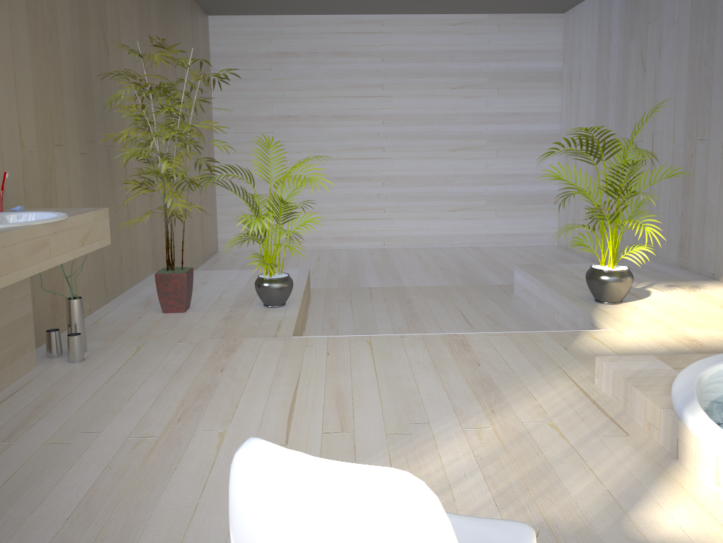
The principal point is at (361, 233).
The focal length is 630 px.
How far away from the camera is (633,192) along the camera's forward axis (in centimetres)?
384

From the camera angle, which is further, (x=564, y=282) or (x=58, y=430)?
(x=564, y=282)

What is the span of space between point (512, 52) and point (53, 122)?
611cm

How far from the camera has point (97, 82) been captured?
4245 millimetres

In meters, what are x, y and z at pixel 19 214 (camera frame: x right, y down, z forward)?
(-1.45, -0.08, 2.64)

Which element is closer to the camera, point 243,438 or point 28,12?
point 243,438

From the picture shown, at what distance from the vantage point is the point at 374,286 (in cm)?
600

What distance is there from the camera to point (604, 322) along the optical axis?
370 centimetres

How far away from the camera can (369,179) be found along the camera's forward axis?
827 centimetres

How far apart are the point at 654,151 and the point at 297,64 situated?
4.42 meters

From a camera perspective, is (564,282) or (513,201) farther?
(513,201)

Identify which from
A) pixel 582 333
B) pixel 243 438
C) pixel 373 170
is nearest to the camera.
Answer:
pixel 243 438

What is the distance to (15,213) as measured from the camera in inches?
104

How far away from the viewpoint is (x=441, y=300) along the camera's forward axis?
214 inches

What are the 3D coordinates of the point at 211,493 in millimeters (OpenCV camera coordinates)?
(-456, 788, 1898)

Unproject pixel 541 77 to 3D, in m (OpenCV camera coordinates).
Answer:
(2.35, -2.04, 8.17)

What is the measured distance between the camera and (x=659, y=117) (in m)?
5.71

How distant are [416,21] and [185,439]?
22.5 feet

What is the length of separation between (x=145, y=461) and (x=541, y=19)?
298 inches

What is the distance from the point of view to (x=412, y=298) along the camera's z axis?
552 centimetres

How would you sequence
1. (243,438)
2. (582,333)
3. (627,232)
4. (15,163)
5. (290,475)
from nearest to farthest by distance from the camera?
(290,475) → (243,438) → (15,163) → (582,333) → (627,232)

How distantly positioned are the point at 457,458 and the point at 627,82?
5.36 m

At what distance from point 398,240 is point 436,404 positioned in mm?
5876
